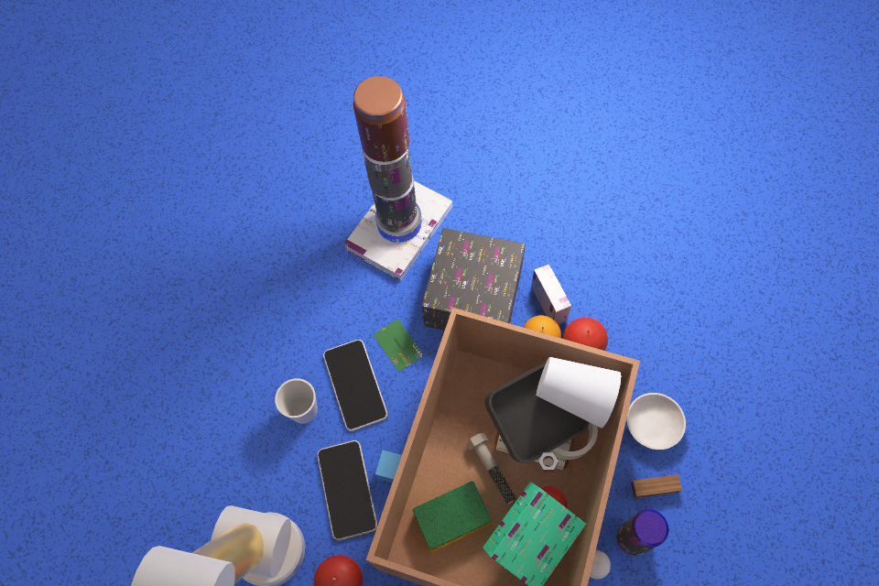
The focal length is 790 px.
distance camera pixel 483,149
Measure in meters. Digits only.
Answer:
1.6
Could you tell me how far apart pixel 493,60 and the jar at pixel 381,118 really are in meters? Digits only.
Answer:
0.6
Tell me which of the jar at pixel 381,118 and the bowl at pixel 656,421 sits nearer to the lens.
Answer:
jar
